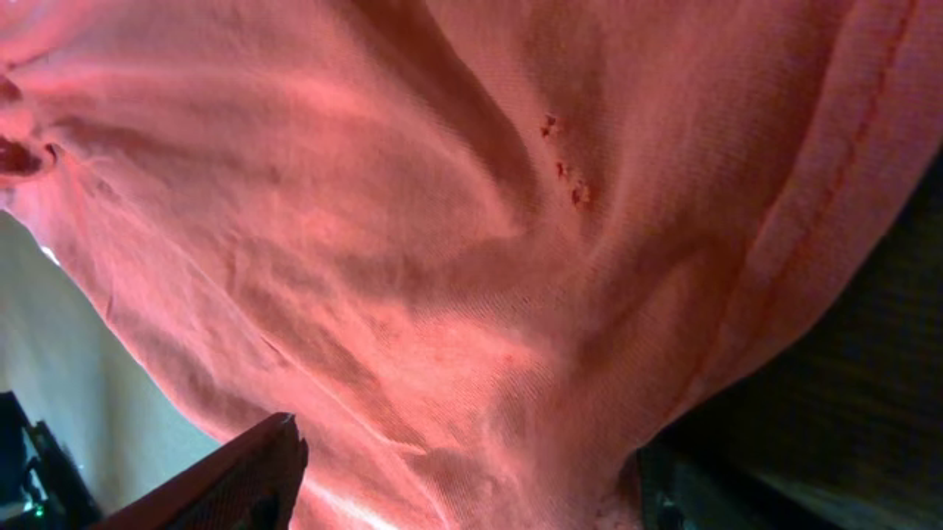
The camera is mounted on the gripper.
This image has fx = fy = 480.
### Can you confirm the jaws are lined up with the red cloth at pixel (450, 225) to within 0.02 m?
nope

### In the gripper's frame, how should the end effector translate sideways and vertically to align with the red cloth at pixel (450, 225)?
left: 4 mm / up: 32 mm

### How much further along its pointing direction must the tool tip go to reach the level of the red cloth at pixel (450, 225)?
34 mm

